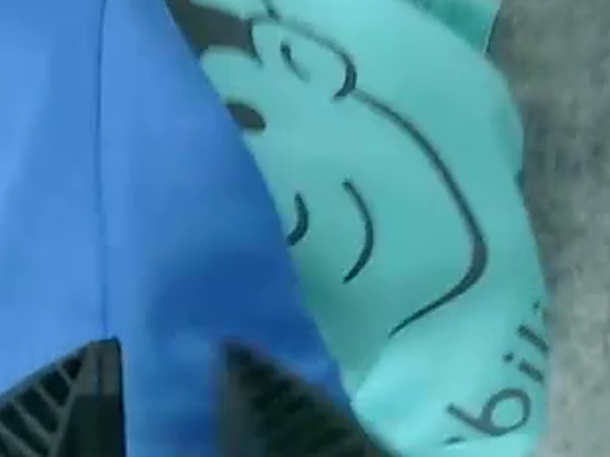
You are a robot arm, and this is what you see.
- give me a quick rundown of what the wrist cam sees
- A plain blue item with a seam or crease line fills the left side, partly covering a teal item printed with a dark cartoon face and some lettering. Two dark, ribbed gripper fingers come in from the bottom edge. A mottled grey surface shows along the right.
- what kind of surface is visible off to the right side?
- It's a mottled grey-brown surface.
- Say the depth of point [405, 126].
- 19.1 cm
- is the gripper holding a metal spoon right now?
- No, there's no spoon in the gripper.
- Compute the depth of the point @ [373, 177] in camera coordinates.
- 18.5 cm
